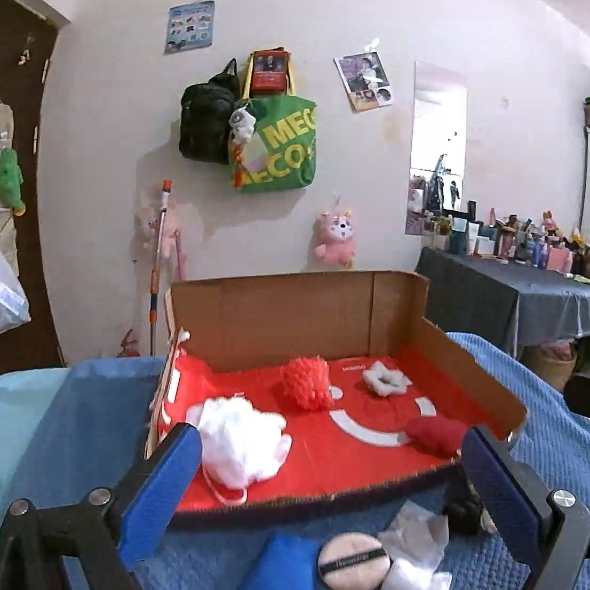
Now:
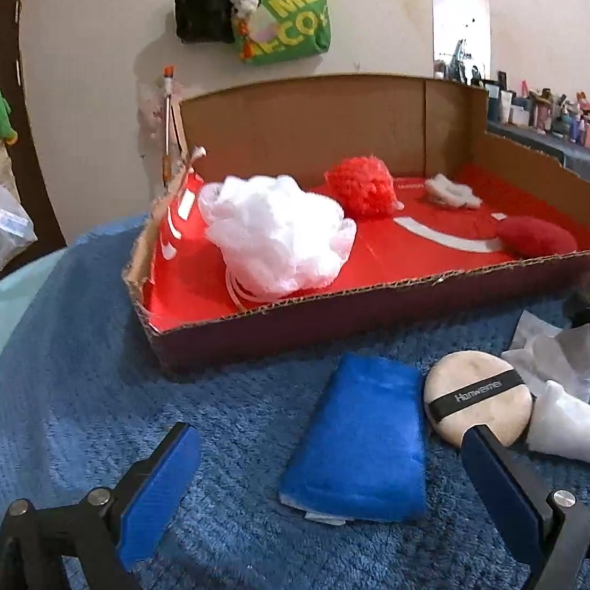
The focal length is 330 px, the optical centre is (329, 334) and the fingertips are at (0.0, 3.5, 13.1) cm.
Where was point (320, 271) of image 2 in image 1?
[264, 475]
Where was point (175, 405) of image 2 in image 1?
[171, 547]
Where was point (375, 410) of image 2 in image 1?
[287, 567]
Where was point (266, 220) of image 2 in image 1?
[229, 446]
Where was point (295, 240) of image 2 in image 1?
[246, 459]
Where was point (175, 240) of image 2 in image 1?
[166, 426]
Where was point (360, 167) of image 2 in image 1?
[306, 374]
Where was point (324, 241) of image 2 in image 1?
[268, 454]
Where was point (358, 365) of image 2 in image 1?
[281, 539]
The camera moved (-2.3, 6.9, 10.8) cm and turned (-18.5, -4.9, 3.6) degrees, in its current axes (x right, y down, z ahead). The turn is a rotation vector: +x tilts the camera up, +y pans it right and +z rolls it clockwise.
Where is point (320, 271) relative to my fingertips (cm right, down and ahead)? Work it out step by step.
In image 1: (264, 475)
Lens distortion: too large to triangulate
Estimated depth ≈ 18.3 cm
Right of the camera = (x - centre x) · depth / focal length = (320 - 329) · 18.3 / 330 = -0.5 cm
Down from the camera = (y - centre y) · depth / focal length = (271 - 334) · 18.3 / 330 = -3.5 cm
Offset = (right, down, depth) - fingertips = (-0.5, -3.5, 18.3) - (0.0, 3.5, 13.1) = (-0.5, -7.0, 5.2) cm
Between the fingers? no
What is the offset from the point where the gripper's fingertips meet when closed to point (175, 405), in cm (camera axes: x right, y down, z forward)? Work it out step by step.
In image 1: (171, 547)
Lens distortion: too large to triangulate
Estimated depth ≈ 14.9 cm
Right of the camera ≈ -7.7 cm
Down from the camera ≈ 3.5 cm
Offset = (right, down, depth) - fingertips = (-7.7, 3.5, 14.9) - (0.0, 3.5, 13.1) = (-7.7, 0.0, 1.8) cm
Between the fingers? no
